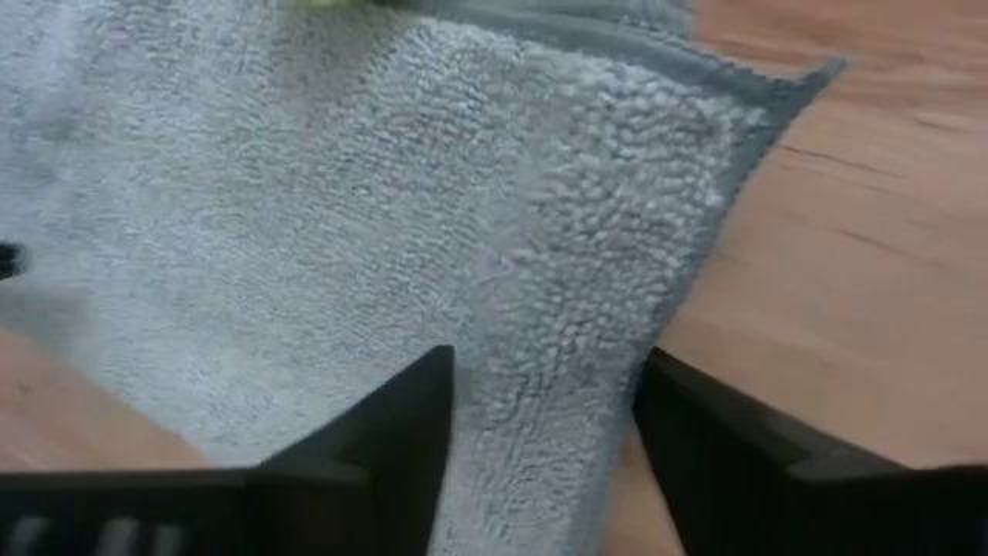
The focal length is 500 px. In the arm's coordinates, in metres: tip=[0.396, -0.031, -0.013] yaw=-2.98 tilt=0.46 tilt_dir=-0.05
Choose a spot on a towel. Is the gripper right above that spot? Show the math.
Towel: at (328, 190)
Going straight down, the gripper lands at: (552, 363)
Gap right in the picture ≈ -0.052 m
Gap up in the picture ≈ 0.036 m
Picture right, in the arm's axes = (cos(yaw), sin(yaw)) = (cos(-2.98), sin(-2.98)) = (-0.987, -0.161)
Picture up, in the arm's axes = (-sin(yaw), cos(yaw)) = (0.161, -0.987)
Move = gap right × picture right + gap up × picture up = -0.052 × (-0.987, -0.161) + 0.036 × (0.161, -0.987) = (0.057, -0.027) m
Target = tip + move = (0.396, -0.031) + (0.057, -0.027) = (0.453, -0.058) m
Length of the move = √(0.057² + (-0.027)²) = 0.063 m
Lined up (within 0.02 m)? 0.063 ≥ 0.02, so no
